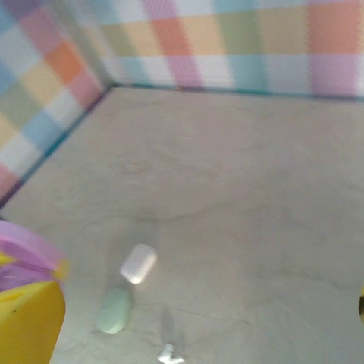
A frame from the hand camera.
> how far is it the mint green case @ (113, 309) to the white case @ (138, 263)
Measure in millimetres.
72 mm.
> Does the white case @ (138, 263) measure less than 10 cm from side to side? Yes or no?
Yes.
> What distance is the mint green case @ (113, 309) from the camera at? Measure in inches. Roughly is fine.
16 in.
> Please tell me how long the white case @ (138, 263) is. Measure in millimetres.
60 mm.
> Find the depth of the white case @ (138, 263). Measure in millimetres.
456 mm.
